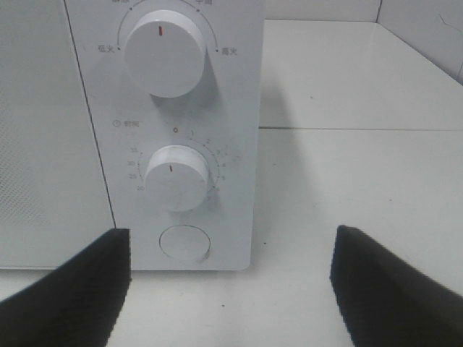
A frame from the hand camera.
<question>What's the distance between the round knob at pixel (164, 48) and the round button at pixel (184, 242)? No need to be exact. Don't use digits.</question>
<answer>Six inches</answer>
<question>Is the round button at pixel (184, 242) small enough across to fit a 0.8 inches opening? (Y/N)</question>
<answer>N</answer>
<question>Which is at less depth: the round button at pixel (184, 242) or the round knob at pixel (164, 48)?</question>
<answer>The round knob</answer>
